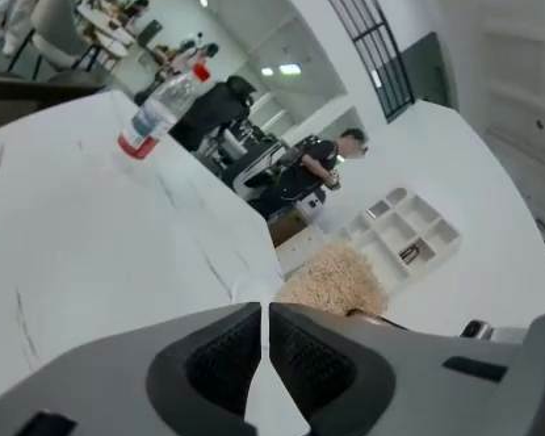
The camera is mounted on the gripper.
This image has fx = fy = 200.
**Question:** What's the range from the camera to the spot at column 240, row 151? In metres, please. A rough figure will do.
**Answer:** 2.86m.

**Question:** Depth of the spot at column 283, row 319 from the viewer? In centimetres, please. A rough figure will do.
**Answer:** Estimated at 9cm.

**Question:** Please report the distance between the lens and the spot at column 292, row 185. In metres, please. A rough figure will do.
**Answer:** 1.73m or so.

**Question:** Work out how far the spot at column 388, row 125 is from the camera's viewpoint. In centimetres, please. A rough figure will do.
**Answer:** 314cm.

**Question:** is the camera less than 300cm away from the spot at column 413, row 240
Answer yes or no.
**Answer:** yes

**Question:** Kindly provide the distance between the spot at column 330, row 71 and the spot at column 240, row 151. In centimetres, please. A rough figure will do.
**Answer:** 193cm

